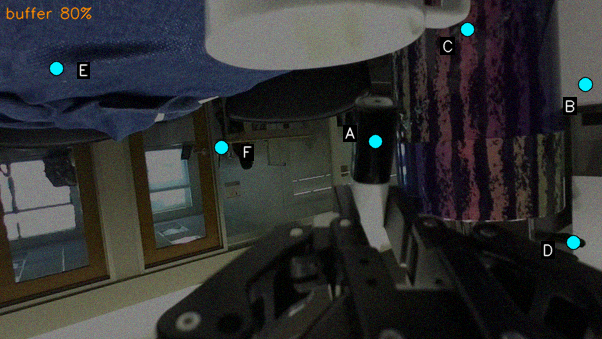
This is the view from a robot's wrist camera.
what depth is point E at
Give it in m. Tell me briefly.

0.41 metres, roughly.

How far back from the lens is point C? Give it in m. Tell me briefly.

Maybe 0.22 metres.

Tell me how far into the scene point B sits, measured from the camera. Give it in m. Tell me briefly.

Close to 2.35 metres.

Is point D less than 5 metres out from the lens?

yep

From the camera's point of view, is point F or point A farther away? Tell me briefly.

Point F sits farther back.

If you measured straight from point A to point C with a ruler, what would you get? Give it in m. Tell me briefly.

I'd say 0.13 metres.

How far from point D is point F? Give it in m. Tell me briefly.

Approximately 3.95 metres.

